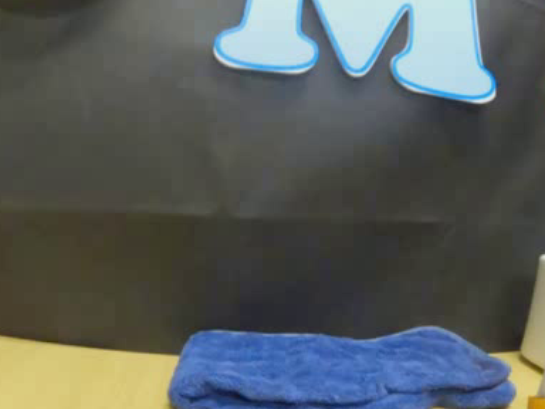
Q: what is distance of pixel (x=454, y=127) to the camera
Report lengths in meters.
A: approximately 0.569 m
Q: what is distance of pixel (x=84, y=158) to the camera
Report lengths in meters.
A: approximately 0.499 m
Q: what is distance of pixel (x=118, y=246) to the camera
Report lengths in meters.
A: approximately 0.511 m
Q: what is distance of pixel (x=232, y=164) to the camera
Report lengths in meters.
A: approximately 0.529 m
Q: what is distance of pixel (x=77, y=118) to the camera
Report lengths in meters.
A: approximately 0.496 m
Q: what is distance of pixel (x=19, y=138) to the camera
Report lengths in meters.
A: approximately 0.483 m
